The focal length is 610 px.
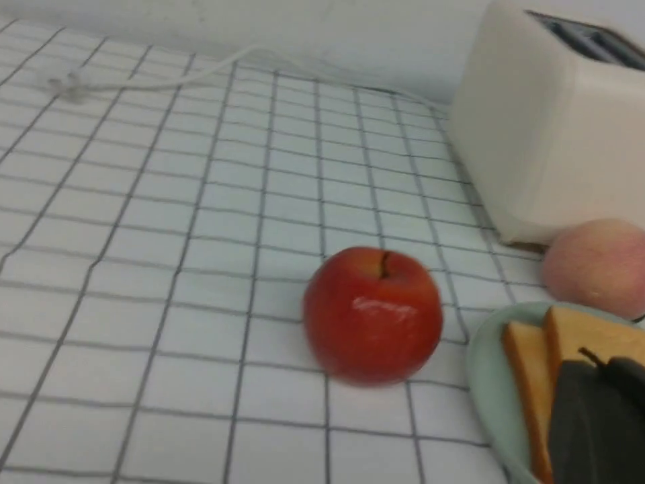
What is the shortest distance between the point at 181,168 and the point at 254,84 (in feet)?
0.710

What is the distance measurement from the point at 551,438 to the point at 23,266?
0.330m

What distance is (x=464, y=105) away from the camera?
60.4 centimetres

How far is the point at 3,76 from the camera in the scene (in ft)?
1.823

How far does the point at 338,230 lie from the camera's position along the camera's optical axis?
46.7 cm

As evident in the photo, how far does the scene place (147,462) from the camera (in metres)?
0.276

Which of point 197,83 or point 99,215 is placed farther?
point 197,83

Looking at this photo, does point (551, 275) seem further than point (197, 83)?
No

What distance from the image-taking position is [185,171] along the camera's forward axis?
0.488 m

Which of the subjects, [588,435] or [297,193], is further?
[297,193]

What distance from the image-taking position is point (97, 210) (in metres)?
0.422

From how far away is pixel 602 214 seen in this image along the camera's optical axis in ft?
1.499

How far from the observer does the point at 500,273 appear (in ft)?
1.532

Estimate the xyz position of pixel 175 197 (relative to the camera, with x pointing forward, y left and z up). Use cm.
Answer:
(45.4, 10.8, 3.3)

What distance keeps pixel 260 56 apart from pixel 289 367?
0.503 m

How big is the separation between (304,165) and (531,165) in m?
0.198

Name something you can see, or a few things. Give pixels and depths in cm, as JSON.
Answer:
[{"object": "plate", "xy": [486, 376], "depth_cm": 36.1}]

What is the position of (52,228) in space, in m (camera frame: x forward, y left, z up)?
(0.396, 0.170, 0.009)
